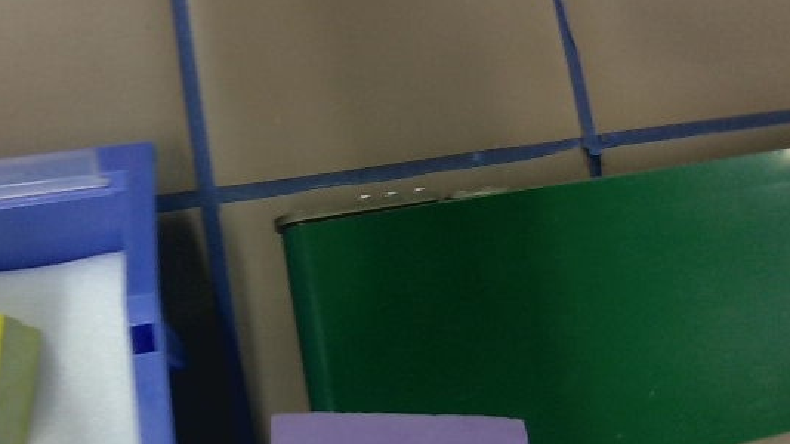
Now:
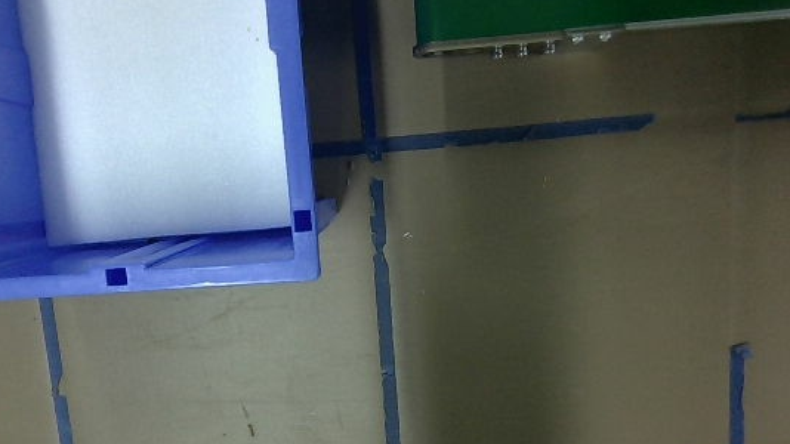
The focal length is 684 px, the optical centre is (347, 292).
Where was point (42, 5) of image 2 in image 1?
out of view
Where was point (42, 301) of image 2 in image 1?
out of view
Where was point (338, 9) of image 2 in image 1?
out of view
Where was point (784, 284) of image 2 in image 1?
out of view
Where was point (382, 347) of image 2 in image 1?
out of view
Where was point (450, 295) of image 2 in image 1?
out of view
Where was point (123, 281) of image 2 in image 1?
out of view
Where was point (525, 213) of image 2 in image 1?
out of view
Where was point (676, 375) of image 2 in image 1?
out of view
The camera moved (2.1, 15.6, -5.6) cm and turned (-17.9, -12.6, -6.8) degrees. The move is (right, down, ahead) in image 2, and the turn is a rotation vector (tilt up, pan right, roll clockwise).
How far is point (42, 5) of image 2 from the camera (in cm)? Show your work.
Match in image 1: out of view, so can't triangulate
Depth by eye ≈ 42.9 cm
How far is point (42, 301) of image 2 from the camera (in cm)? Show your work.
Match in image 1: out of view, so can't triangulate
Depth by eye ≈ 49.9 cm
